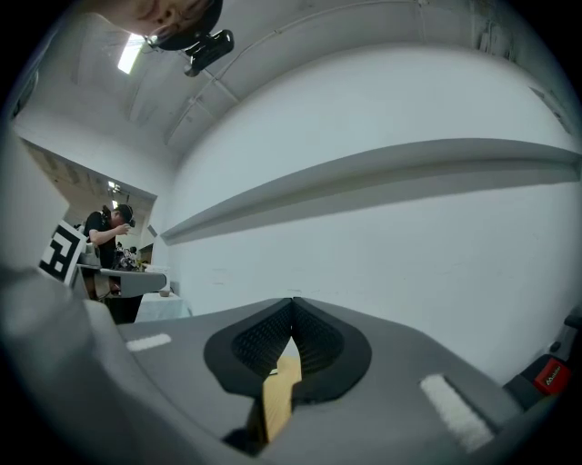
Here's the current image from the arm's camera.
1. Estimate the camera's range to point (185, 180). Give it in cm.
Somewhere near 144.1 centimetres.
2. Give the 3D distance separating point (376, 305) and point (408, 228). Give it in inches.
~12.6 inches
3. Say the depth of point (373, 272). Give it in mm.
The camera is 470 millimetres from point (373, 272).
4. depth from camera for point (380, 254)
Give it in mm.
Around 472 millimetres.
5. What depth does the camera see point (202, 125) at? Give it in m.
Maybe 1.609 metres.
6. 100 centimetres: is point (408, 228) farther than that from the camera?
no
